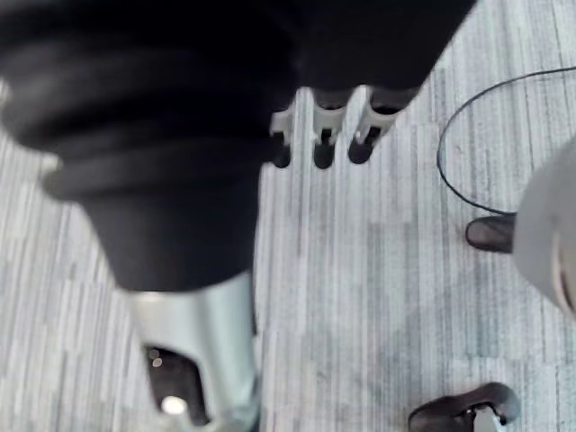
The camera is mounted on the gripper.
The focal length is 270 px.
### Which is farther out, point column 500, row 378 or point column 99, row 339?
point column 99, row 339

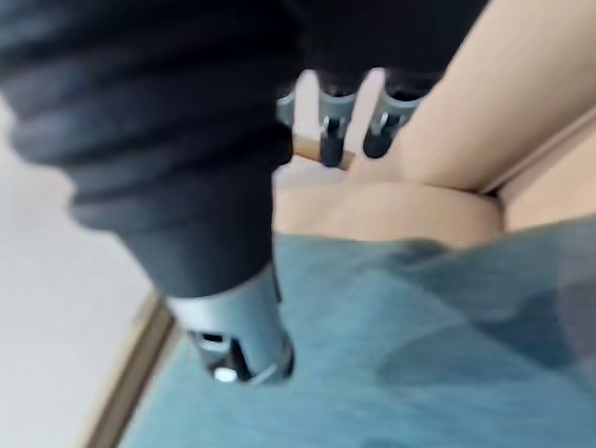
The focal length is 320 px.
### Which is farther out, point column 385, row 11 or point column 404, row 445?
point column 404, row 445

